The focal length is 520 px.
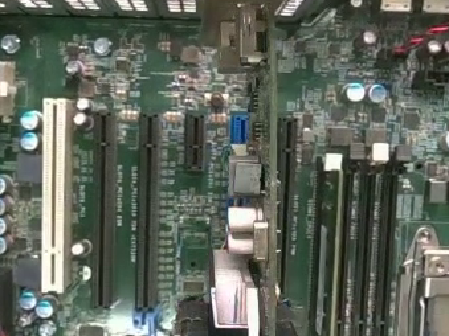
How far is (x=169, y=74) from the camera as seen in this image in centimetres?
23.6

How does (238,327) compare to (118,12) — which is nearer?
(238,327)

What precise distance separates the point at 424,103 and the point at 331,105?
43 millimetres

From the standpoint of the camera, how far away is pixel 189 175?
239mm

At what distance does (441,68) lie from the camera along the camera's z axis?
24.0cm

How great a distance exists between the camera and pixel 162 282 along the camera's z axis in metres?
0.242

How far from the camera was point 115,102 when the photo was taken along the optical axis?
0.236 m

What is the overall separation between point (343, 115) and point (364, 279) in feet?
0.250

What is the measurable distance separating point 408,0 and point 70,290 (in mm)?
197

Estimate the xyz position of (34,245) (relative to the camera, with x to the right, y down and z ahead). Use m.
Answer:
(-0.088, 0.036, 0.238)

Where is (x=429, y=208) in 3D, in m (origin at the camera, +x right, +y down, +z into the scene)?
(0.095, 0.019, 0.244)

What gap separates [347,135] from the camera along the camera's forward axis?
238mm

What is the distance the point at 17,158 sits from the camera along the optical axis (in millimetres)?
231

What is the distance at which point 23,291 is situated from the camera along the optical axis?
0.784 feet

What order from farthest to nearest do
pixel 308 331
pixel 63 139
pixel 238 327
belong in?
pixel 308 331, pixel 63 139, pixel 238 327

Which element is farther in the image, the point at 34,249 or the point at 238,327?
the point at 34,249

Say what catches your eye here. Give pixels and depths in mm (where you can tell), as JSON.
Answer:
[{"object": "gpu", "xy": [247, 226]}, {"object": "green motherboard", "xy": [182, 81], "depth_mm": 236}]

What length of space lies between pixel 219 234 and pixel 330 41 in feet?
0.333
